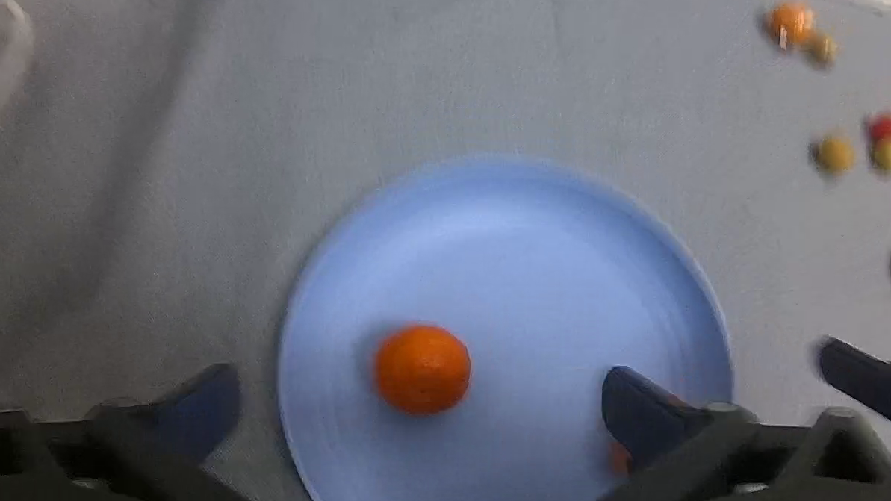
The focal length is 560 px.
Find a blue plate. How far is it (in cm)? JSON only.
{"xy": [559, 284], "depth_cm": 25.6}
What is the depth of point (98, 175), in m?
0.209
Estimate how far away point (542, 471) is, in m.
0.216
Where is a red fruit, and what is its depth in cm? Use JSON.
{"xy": [886, 126], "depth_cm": 32.1}
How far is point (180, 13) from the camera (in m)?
0.260
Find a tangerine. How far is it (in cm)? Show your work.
Position in the image: (422, 365)
Edge pixels: (375, 369), (470, 369)
Span in the image = 470 - 375 = 95 px
True span ≈ 3.8 cm
Distance from the camera = focal length * true span / span in the image = 560 * 3.8 / 95 = 22.4 cm
